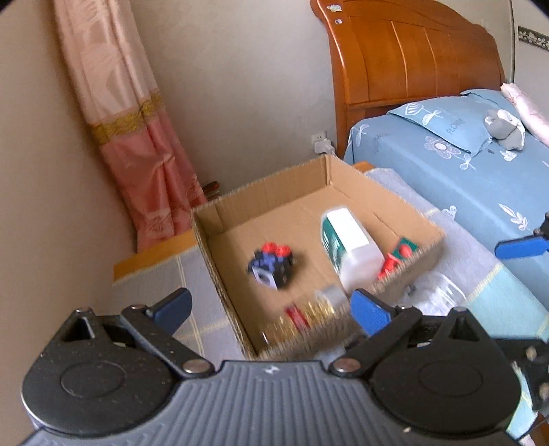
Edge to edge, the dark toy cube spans 5 cm.
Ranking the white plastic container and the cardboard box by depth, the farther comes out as the cardboard box.
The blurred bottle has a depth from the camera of 23 cm.
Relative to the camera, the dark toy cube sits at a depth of 29 cm.
